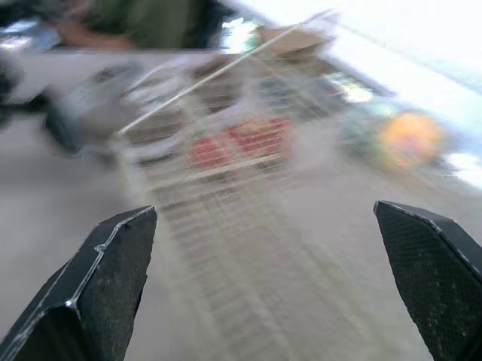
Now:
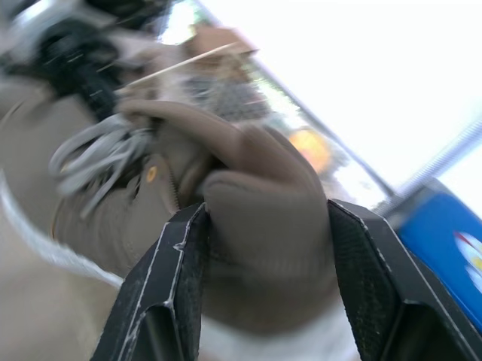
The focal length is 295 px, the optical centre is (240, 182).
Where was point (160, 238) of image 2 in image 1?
on the gripper
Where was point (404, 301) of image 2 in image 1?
on the gripper
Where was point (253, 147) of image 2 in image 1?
moved
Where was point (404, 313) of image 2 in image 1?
on the gripper
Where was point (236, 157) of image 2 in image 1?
moved
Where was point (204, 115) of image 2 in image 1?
moved
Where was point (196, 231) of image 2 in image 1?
on the gripper
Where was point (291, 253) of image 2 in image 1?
out of view
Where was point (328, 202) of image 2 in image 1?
on the gripper
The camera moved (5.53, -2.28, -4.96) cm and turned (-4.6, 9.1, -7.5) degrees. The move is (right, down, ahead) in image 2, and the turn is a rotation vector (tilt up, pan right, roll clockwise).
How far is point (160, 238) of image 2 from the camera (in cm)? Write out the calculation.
Match in image 1: it moves with the camera, so can't triangulate
Depth by eye ≈ 7.3 cm
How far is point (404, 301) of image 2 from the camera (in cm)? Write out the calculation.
Match in image 1: it moves with the camera, so can't triangulate
Depth by eye ≈ 5.6 cm
